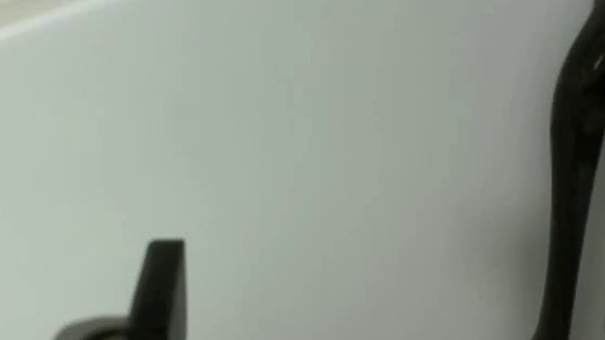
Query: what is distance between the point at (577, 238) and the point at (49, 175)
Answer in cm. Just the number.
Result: 16.1
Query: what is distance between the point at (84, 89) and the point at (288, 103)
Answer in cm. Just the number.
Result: 5.9
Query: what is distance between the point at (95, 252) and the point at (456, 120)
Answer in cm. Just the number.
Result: 12.0
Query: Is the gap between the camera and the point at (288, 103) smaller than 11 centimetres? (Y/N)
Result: N
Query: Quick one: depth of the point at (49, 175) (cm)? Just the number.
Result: 23.8
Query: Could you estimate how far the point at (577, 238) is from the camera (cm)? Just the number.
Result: 24.4
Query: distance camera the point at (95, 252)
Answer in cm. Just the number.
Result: 25.1
